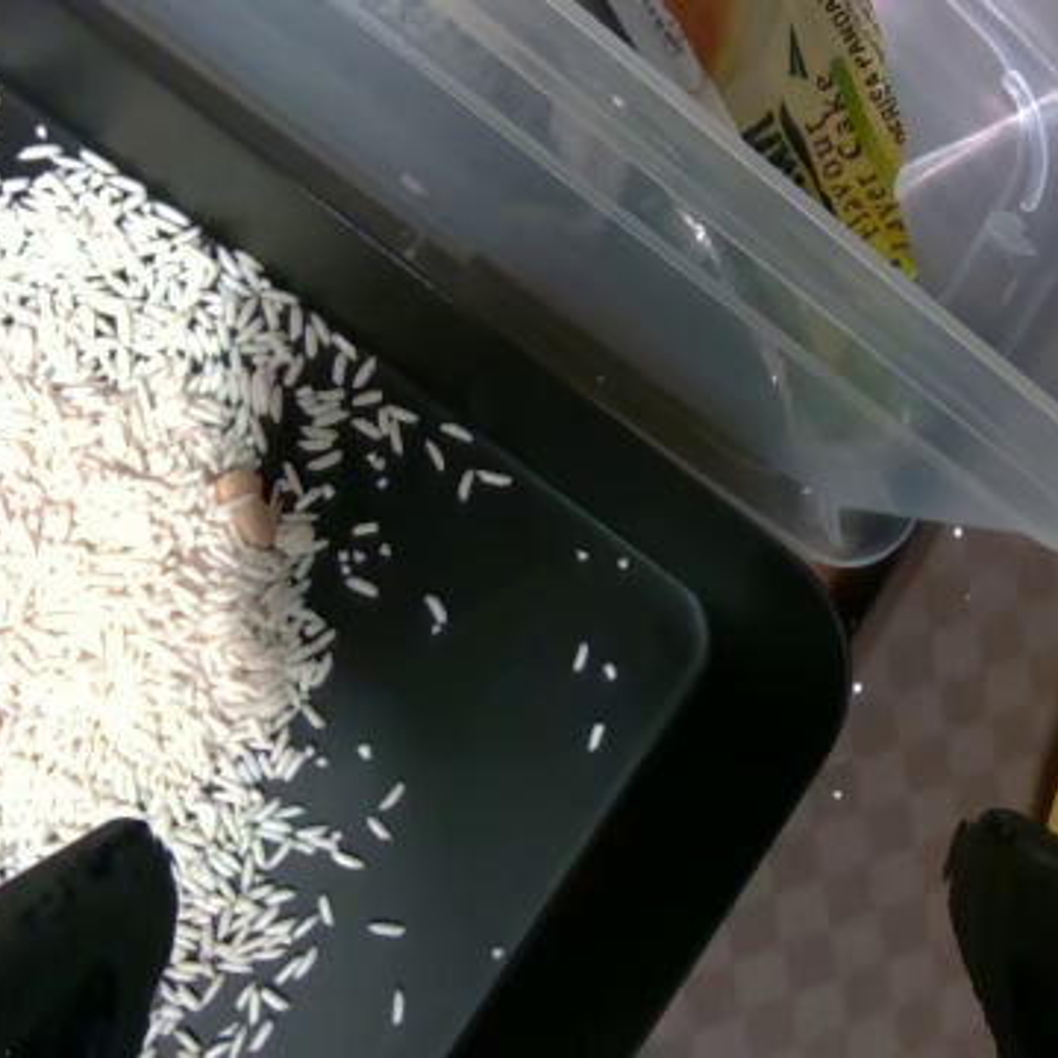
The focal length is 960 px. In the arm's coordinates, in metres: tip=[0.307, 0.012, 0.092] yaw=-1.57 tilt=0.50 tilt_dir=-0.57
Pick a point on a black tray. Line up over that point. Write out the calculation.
Black tray: pixel (577, 677)
Spot straight below the gripper: (406, 678)
Gap right in the image ≈ 0.036 m
Gap up in the image ≈ -0.001 m
Image right, in the arm's axes = (cos(yaw), sin(yaw)) = (cos(-1.57), sin(-1.57)) = (0.001, -1.000)
Image up, in the arm's axes = (-sin(yaw), cos(yaw)) = (1.000, 0.001)
Move = gap right × image right + gap up × image up = 0.036 × (0.001, -1.000) + (-0.001) × (1.000, 0.001) = (-0.001, -0.036) m
Target = tip + move = (0.307, 0.012) + (-0.001, -0.036) = (0.306, -0.024) m
Length of the move = √((-0.001)² + (-0.036)²) = 0.036 m
Lined up before moving (within 0.02 m)? 0.036 ≥ 0.02, so no
